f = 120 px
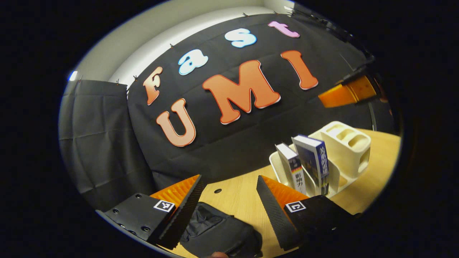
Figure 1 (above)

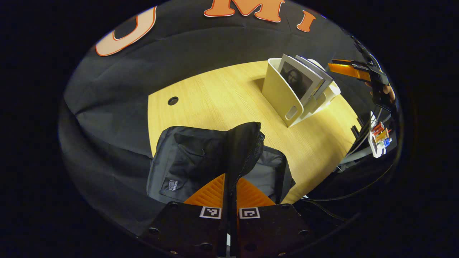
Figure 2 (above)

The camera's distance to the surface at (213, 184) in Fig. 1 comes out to 32.4 inches.
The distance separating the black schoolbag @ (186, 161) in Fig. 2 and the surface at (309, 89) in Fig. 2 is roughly 17.6 inches.
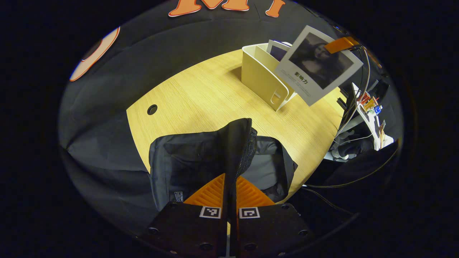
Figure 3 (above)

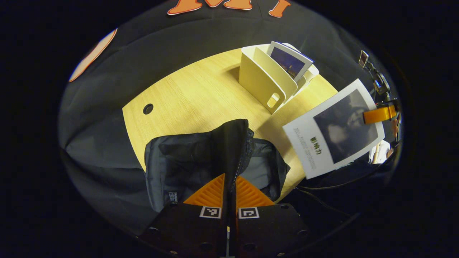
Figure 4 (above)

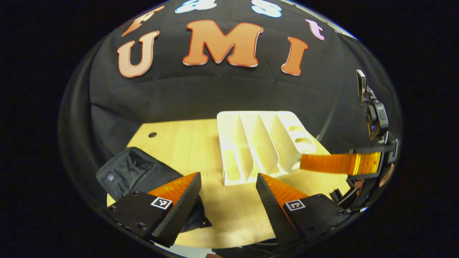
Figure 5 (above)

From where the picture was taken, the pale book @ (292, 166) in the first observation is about 9.5 inches away.
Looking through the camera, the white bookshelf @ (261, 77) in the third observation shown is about 13.3 inches away.
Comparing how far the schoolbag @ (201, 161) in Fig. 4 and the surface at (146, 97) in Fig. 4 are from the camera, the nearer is the schoolbag @ (201, 161) in Fig. 4.
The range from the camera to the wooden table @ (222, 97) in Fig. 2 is 19.5 inches.
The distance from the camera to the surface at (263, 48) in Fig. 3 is 12.7 inches.
